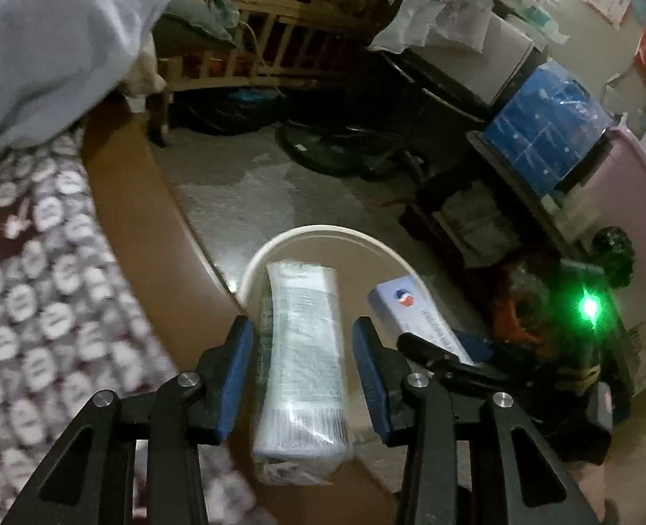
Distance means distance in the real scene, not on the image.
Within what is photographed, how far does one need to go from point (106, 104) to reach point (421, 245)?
3.380ft

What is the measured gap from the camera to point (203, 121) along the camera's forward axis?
880 millimetres

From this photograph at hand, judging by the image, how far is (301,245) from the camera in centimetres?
37.4

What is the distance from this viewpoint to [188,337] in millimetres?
166

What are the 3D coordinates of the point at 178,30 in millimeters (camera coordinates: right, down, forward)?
(-165, -275, 236)

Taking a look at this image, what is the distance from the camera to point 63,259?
143 millimetres

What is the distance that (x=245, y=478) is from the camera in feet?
0.420

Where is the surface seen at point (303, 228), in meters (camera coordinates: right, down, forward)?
(-0.024, -0.041, 0.359)

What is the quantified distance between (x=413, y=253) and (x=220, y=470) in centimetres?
97.6

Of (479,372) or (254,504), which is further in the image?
(479,372)

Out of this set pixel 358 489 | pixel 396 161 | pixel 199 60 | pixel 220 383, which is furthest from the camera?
pixel 396 161

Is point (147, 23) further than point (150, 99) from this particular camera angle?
No

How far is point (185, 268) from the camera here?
190mm

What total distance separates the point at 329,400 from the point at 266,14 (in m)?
0.983

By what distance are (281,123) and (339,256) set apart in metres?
0.918

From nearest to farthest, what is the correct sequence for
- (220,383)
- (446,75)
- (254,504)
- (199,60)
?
(220,383)
(254,504)
(199,60)
(446,75)

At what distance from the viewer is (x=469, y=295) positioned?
3.172ft

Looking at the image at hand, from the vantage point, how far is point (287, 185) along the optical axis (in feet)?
3.125

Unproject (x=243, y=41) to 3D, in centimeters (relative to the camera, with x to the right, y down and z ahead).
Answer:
(-23.4, -68.8, 70.5)

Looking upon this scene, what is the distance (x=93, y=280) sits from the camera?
14.0 centimetres

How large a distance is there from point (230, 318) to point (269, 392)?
9.7 cm

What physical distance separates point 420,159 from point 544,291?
30.88 inches

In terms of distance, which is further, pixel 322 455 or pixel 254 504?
pixel 254 504
